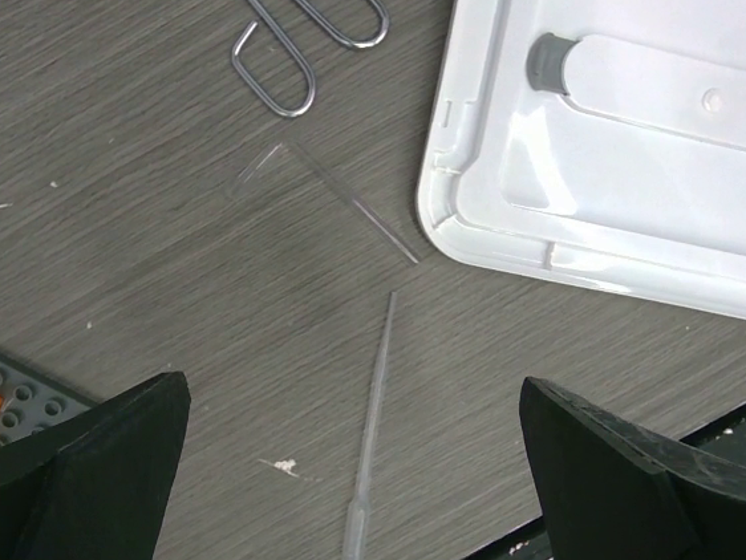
Straight-line range from the fingertips to the white lid: 23.9 centimeters.
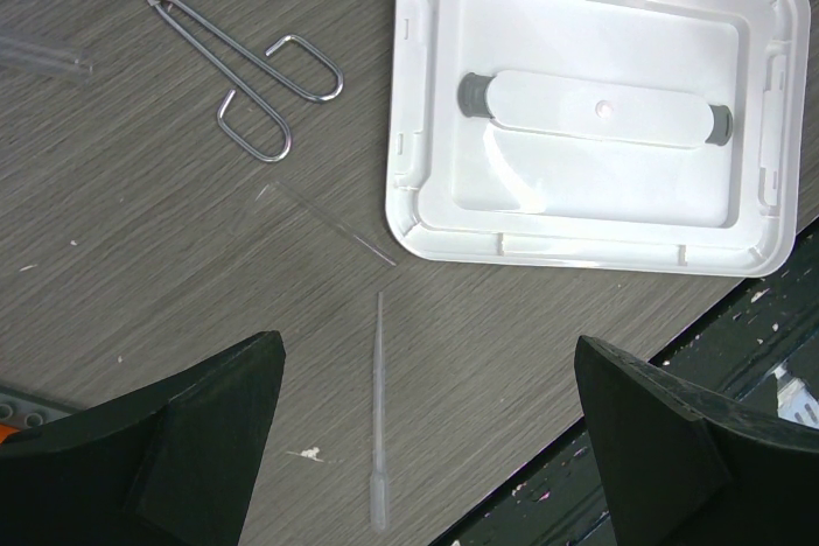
Straight-line range from the fingertips to the white lid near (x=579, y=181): 23.6 centimeters.
